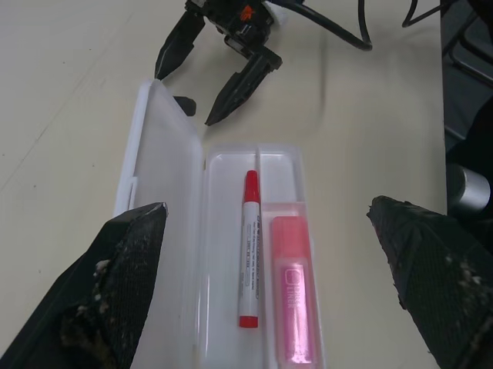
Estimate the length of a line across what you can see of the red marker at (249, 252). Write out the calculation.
True size ≈ 12.5 cm
Edges: (248, 328), (251, 171)
Apparent size = sqrt((251 - 248)^2 + (328 - 171)^2) = 157 px
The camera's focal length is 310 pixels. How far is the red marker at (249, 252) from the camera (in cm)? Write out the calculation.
Depth = focal length * true size / apparent size = 310 * 12.5 / 157 = 24.7 cm
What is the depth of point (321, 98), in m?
0.31
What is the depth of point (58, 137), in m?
0.30
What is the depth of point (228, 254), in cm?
24.0
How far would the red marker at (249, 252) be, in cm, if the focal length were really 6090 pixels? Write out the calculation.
Depth = focal length * true size / apparent size = 6090 * 12.5 / 157 = 484.9 cm
